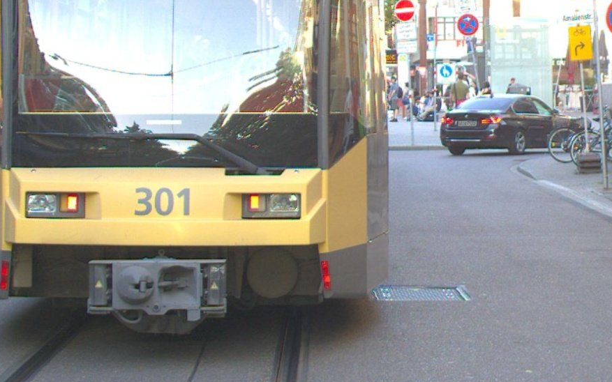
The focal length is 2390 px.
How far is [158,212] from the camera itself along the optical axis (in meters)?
13.0

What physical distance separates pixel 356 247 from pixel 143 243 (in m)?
1.30

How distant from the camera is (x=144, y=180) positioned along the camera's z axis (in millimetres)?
13133

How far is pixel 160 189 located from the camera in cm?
1306

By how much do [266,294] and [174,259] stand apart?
116 centimetres

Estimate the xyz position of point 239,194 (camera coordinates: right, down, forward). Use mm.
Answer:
(-359, 18, 13061)

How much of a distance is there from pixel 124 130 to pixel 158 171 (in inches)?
11.7

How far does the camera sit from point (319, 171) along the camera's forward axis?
1340 cm

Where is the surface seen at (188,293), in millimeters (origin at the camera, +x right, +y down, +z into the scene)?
(-632, 544, 12889)

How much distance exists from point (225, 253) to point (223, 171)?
495 millimetres

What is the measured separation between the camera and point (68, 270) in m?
14.1

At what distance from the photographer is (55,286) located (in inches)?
557

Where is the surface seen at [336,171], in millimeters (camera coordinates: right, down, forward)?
(169, -109, 13235)

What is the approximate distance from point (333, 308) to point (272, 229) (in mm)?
2328

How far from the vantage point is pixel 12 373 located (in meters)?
13.2

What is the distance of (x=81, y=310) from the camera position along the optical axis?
50.8ft

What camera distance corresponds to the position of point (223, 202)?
13057 millimetres

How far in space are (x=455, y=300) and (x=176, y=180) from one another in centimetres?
497
